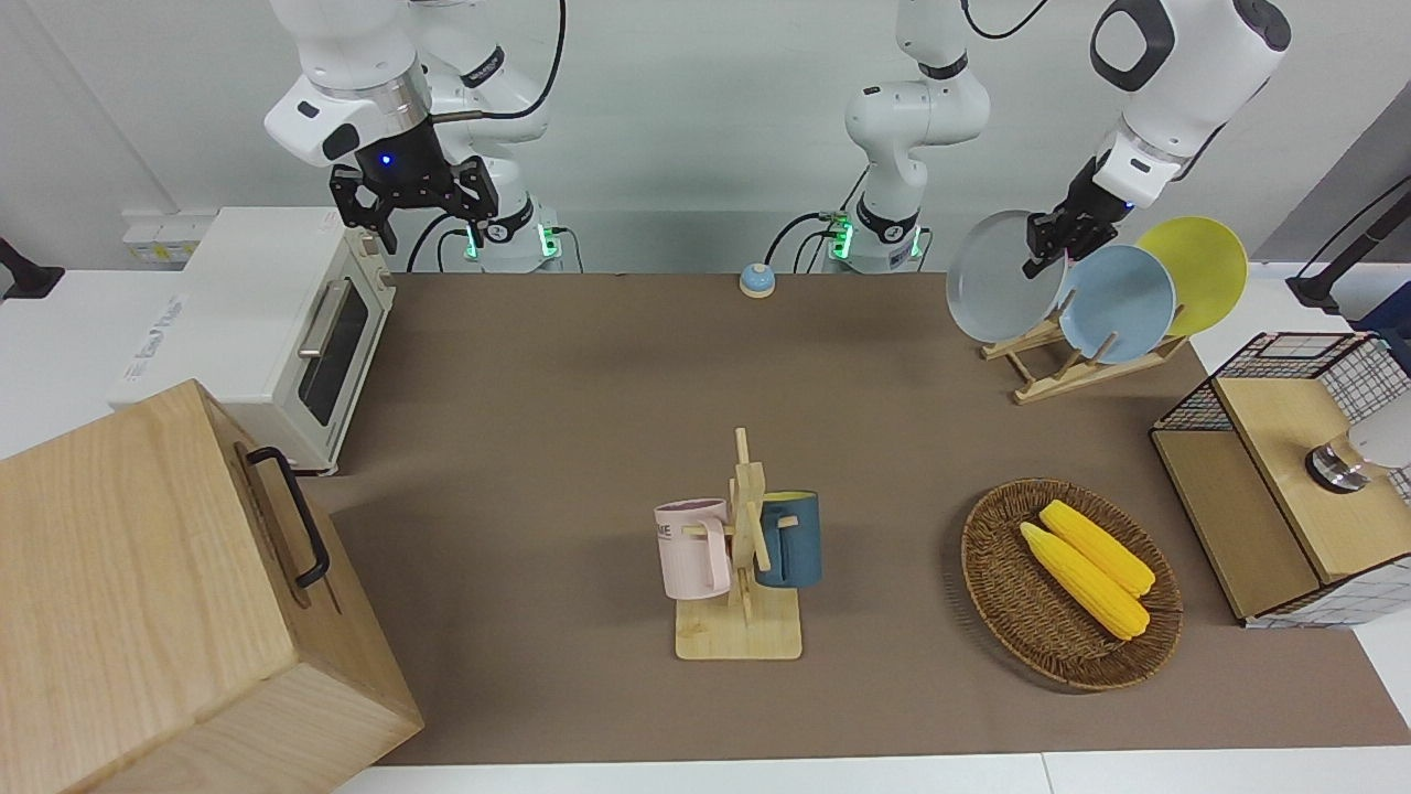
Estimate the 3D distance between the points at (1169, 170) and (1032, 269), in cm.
20.7
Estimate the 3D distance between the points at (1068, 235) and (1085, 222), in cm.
2.4
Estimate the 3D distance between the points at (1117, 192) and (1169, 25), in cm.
16.2
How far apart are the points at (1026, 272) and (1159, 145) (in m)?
0.228
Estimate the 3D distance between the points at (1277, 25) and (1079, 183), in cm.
21.4
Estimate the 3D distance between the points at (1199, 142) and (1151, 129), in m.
0.054
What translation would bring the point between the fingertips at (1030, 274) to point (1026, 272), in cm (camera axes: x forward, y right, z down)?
-1.4, -1.1, 0.1
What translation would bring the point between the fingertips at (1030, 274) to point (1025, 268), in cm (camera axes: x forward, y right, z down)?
-1.4, -1.3, -0.5
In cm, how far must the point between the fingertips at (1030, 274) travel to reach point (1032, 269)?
1.9
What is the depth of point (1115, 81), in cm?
73.7
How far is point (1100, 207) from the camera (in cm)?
79.1
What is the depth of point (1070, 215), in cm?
82.0
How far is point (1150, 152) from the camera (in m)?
0.722
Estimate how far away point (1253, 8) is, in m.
0.631
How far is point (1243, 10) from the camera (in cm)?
62.8
